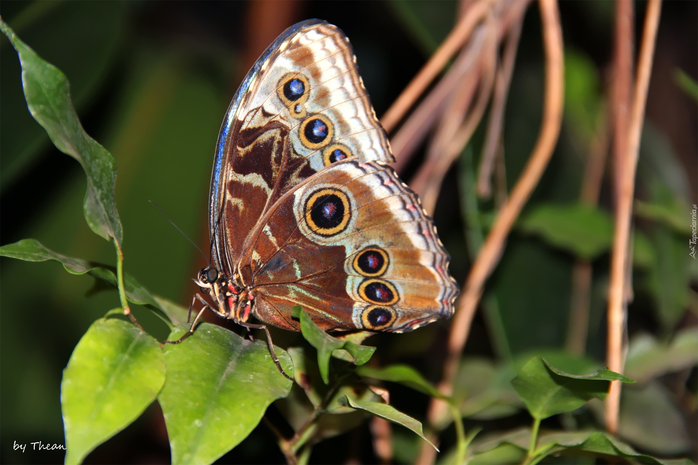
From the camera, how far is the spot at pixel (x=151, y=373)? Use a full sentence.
In this image, the depth of the spot at pixel (x=151, y=373) is roughly 0.125 m.

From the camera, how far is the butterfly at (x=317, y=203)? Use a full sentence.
In this image, the depth of the butterfly at (x=317, y=203) is roughly 0.176 m.

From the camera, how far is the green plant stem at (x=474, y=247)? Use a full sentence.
In this image, the depth of the green plant stem at (x=474, y=247) is roughly 0.221 m.

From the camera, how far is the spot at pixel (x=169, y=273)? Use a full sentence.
In this image, the depth of the spot at pixel (x=169, y=273) is roughly 0.274 m.

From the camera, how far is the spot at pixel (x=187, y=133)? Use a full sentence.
In this image, the depth of the spot at pixel (x=187, y=133) is roughly 0.298 m.

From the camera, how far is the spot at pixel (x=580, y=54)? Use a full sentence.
In this image, the depth of the spot at pixel (x=580, y=54) is roughly 0.278 m.

